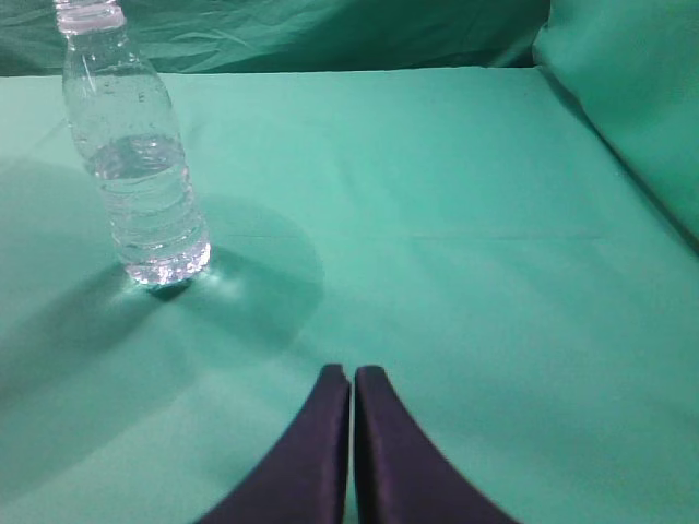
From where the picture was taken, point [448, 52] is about 68cm away.
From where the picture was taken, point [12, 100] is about 63cm away.
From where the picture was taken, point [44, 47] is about 70cm away.
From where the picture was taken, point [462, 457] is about 25cm away.
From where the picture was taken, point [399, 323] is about 32cm away.
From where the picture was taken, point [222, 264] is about 38cm away.
